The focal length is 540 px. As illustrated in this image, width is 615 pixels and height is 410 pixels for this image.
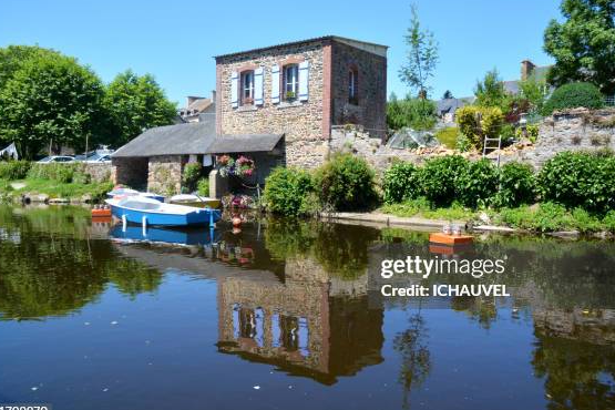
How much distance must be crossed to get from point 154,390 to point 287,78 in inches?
780

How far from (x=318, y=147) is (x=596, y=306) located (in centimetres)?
1549

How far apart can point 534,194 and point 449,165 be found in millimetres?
2958

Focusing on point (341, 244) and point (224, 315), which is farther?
point (341, 244)

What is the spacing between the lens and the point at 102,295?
906cm

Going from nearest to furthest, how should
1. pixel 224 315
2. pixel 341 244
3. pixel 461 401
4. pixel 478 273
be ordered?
pixel 461 401 → pixel 224 315 → pixel 478 273 → pixel 341 244

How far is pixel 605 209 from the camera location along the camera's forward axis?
15.9 meters

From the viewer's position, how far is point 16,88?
3794 centimetres

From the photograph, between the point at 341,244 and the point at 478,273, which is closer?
the point at 478,273

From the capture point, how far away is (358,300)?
861 centimetres

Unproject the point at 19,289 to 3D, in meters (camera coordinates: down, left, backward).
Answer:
(1.47, 5.00, -9.32)

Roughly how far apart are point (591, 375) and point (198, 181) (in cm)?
2226

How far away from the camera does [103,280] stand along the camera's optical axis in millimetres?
10117

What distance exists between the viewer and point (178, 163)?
26.9 meters

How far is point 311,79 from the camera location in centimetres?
2257

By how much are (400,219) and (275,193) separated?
5841mm

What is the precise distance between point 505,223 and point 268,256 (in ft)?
28.1

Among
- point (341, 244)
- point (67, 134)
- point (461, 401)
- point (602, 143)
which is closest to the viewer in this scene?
point (461, 401)

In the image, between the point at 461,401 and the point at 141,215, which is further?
the point at 141,215

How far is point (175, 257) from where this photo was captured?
12.6 m

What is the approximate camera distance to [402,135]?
80.7ft

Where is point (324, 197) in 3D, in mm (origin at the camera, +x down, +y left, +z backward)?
(-289, -663, -21437)

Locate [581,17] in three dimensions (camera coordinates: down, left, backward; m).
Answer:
(-8.09, -11.79, -23.06)
